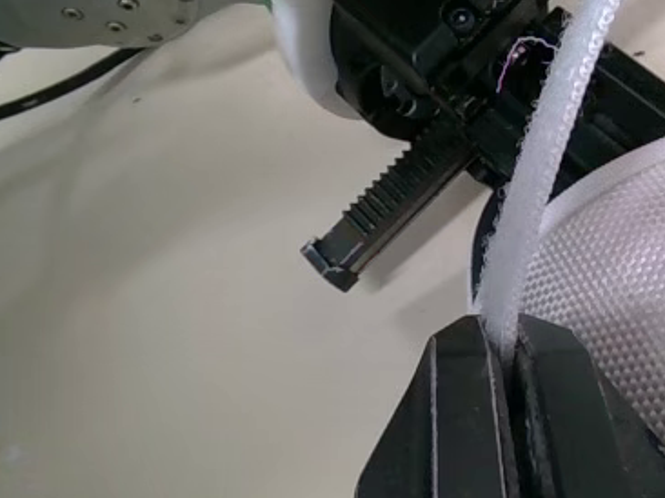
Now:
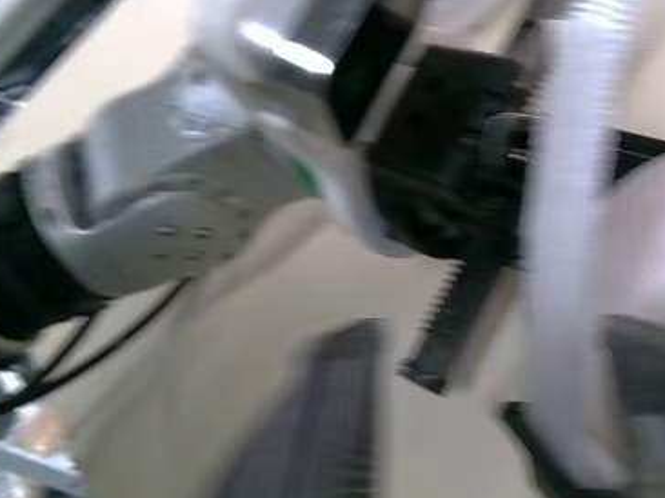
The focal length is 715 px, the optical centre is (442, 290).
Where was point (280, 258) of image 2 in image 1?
[234, 65]
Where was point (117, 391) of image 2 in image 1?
[13, 155]
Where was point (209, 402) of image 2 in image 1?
[110, 204]
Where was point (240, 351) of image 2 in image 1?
[160, 157]
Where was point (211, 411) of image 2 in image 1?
[109, 215]
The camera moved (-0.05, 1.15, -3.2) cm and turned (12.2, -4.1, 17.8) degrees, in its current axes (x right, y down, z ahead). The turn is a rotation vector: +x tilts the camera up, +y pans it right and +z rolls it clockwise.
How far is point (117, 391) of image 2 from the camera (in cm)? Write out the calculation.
In image 1: (13, 155)
Lens distortion: too large to triangulate
Depth by eye ≈ 31.5 cm
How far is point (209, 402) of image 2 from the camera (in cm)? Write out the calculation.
In image 1: (110, 204)
Lens distortion: small
Corrected for the turn = (110, 204) rotated by (-12.2, 4.1, -17.8) degrees = (179, 451)
Disparity in y = 451 - 402 = 49 px
Pixels from centre = 451 - 290 = 161 px
Depth = (focal length * move down - pixels from centre * move ahead) / disparity = (715 * 1.15 - 161 * (-3.2)) / 49 = (822.25 - (-515.2)) / 49 = 1337.45 / 49 = 27.3 cm
